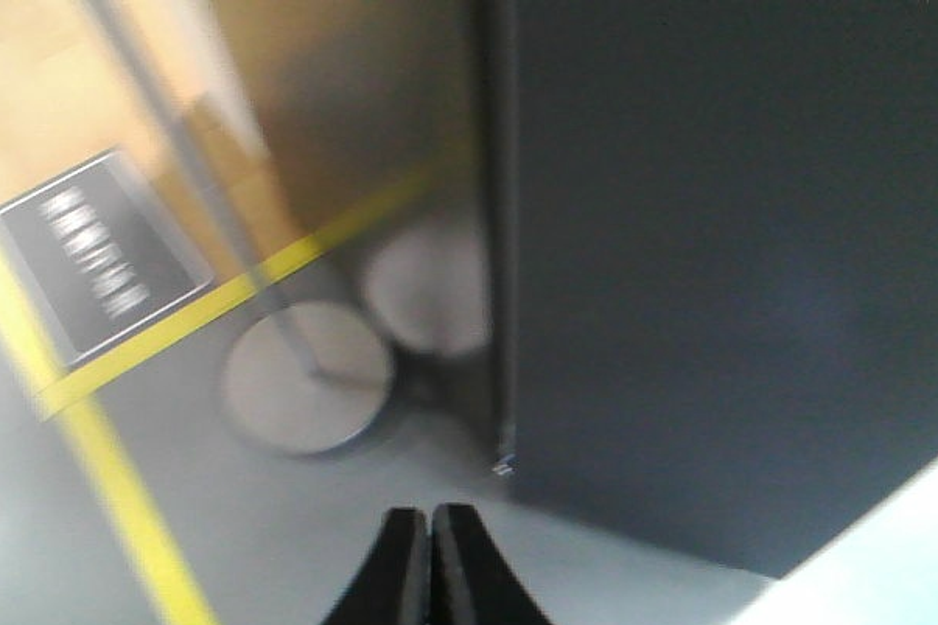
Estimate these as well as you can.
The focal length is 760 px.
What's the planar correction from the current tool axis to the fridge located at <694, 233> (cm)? The gripper should go 18.4cm to the right and 4.6cm down.
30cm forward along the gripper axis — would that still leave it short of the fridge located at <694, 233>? Yes.
